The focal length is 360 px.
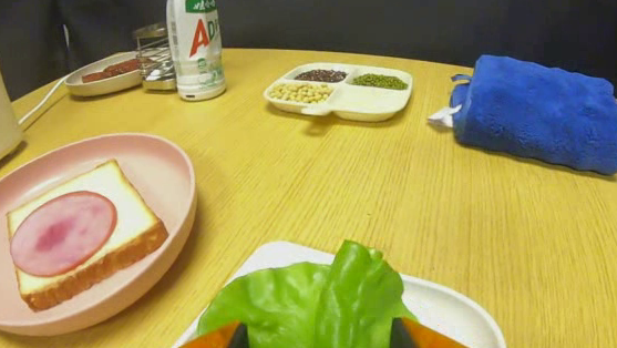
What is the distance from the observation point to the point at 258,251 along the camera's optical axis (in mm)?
212

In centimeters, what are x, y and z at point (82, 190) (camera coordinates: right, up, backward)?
(-17.0, -1.2, -23.6)

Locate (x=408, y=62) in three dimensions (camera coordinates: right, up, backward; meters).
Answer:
(0.173, 0.227, -0.596)

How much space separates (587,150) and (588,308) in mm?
182

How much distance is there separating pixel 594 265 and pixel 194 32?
48.4 cm

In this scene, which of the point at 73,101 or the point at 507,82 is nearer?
the point at 507,82

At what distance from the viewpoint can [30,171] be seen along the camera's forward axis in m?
0.266

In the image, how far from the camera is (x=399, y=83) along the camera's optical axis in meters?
0.445

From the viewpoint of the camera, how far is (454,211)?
0.245 metres

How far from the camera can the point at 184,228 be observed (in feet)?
0.658

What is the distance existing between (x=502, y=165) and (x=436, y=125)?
97mm

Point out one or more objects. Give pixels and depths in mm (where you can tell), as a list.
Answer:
- folded blue plush towel [544,114]: 274 mm
- round wooden table [491,219]: 231 mm
- small dish [103,74]
- flat white oval tray [463,313]: 152 mm

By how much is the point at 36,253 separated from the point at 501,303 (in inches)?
11.08

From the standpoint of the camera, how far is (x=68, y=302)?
0.550 feet

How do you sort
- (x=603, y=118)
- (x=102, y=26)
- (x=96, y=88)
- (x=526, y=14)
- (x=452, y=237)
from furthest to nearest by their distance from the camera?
(x=102, y=26)
(x=526, y=14)
(x=96, y=88)
(x=603, y=118)
(x=452, y=237)

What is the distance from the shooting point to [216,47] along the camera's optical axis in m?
0.437

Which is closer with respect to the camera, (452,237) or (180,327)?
(180,327)

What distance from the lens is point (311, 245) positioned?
0.744 feet
